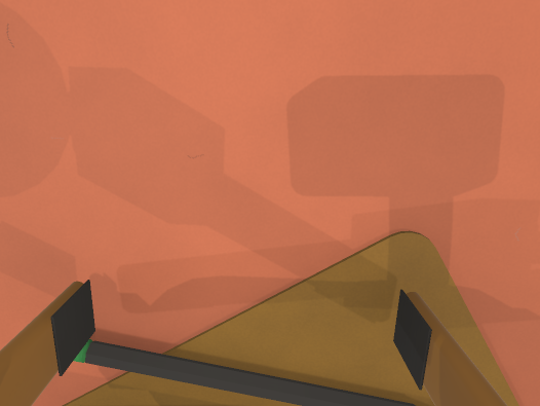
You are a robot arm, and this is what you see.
Measured in 3D, the distance from the pencil at (257,384) to the spot at pixel (374,206) is 7.1 cm.
The depth of the pencil at (257,384) is 12.7 cm.
From the lens, the spot at pixel (450,280) is about 12.1 cm away.
Looking through the camera, the spot at pixel (151,206) is about 11.6 cm away.
The estimated depth of the spot at pixel (374,206) from the camera is 11.6 cm.
